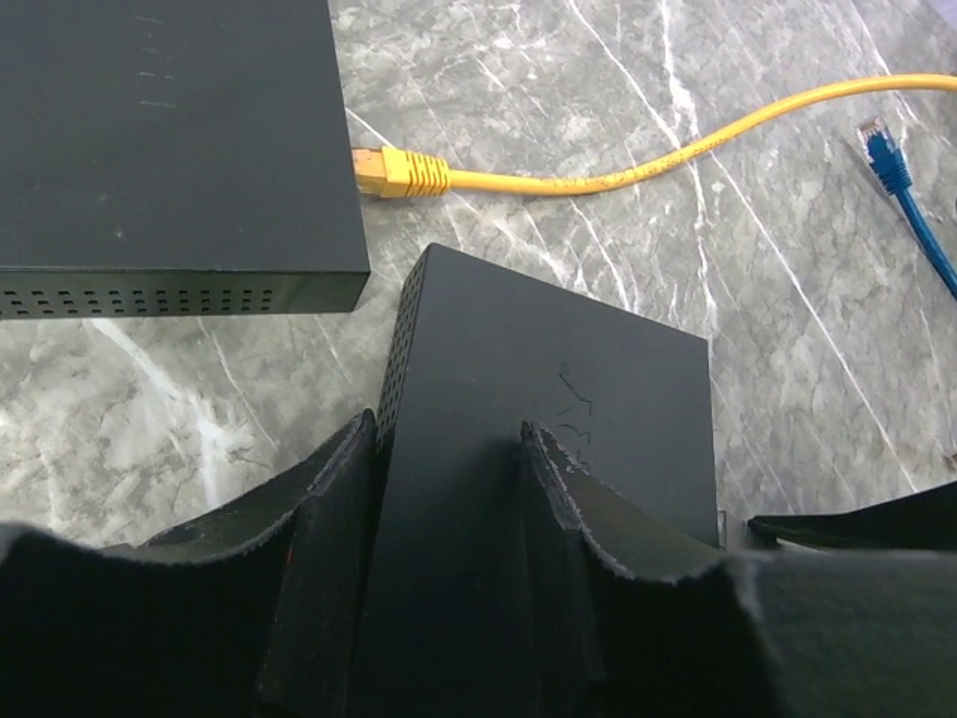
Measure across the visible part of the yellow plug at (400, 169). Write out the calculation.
Physical size ≈ 1.4 cm
Edge pixels: (400, 150), (400, 196)
Size in the image = 196 - 150 = 46 px
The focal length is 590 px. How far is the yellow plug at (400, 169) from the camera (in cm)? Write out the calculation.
Depth = focal length * physical size / size in the image = 590 * 1.4 / 46 = 18.0 cm
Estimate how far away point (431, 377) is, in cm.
14.6
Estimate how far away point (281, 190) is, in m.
0.152
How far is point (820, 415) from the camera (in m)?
0.240
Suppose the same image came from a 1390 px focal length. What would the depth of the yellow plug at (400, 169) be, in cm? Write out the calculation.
Depth = focal length * physical size / size in the image = 1390 * 1.4 / 46 = 42.3 cm
